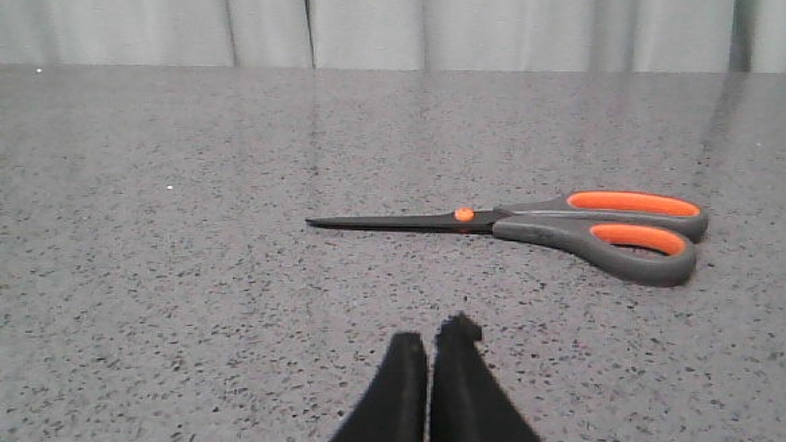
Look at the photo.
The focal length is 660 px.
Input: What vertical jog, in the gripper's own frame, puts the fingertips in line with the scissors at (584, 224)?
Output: Down: 5.8 centimetres.
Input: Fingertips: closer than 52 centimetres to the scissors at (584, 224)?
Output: Yes.
